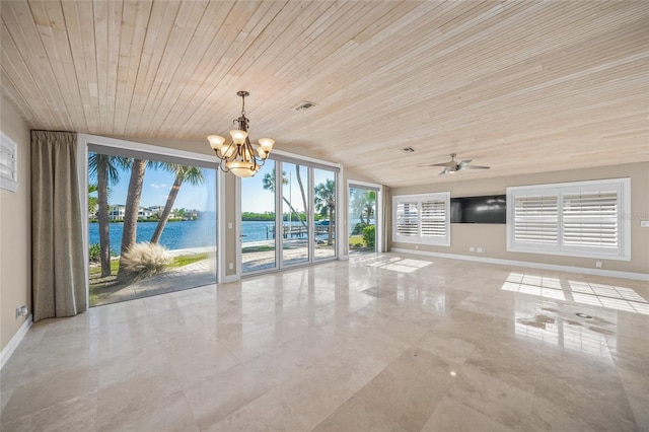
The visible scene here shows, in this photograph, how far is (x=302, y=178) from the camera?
6.80 metres

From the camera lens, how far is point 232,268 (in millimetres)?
5406

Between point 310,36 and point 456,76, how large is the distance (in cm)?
176

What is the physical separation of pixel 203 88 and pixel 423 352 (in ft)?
11.7

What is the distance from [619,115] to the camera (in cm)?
368

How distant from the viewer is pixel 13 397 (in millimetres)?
2004

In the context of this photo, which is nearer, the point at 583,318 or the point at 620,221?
the point at 583,318

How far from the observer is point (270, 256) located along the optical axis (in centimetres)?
633

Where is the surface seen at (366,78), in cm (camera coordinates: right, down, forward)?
(47, -152, 293)

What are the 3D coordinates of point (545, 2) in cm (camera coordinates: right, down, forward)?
(159, -153, 190)

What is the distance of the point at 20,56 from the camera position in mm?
1960

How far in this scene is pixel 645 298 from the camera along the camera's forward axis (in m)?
4.23

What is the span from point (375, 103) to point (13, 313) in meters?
4.83

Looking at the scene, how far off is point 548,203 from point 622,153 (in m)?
1.73

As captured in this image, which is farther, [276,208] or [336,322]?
[276,208]

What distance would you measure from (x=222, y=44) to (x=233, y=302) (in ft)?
11.3

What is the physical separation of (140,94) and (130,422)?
9.69 feet

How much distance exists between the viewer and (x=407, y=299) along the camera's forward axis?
13.8 ft

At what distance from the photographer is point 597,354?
257 cm

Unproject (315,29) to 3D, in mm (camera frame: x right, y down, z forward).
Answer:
(-67, -1456, 2068)

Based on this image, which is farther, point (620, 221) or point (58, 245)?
point (620, 221)

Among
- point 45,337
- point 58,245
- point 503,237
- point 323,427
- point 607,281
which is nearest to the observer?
point 323,427

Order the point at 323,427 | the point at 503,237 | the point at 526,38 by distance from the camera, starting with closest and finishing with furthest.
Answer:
the point at 323,427 < the point at 526,38 < the point at 503,237
